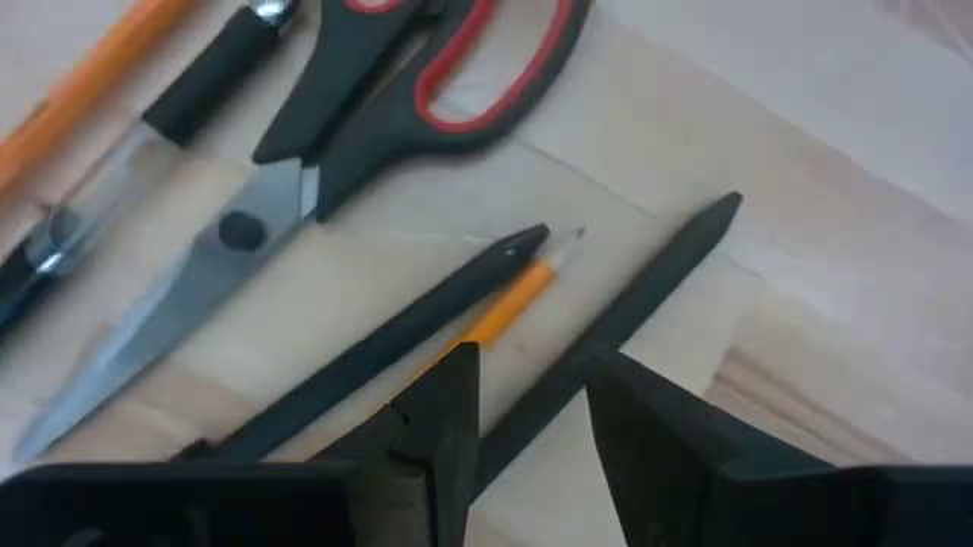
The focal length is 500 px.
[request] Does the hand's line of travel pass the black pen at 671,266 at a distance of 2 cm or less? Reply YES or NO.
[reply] NO
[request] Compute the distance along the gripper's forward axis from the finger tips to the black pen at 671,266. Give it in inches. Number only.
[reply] 1.1
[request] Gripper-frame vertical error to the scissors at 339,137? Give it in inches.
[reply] 1.8 up
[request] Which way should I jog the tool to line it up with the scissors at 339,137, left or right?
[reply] left
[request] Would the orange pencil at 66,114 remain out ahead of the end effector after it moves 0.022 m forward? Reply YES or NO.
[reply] YES
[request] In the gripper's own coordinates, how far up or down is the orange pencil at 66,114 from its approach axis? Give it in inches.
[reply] 2.0 up
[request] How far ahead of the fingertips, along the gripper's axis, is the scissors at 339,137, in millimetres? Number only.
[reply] 34
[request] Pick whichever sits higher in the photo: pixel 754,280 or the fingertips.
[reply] pixel 754,280
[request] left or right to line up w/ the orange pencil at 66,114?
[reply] left
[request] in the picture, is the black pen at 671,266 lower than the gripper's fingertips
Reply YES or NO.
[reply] NO
